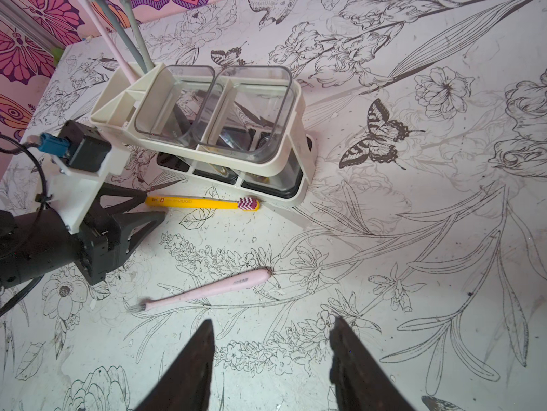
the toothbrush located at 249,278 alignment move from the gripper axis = left: 2.6 cm and down: 9.4 cm
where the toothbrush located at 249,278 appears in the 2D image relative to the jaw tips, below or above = above
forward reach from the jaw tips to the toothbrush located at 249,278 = 12.6 cm
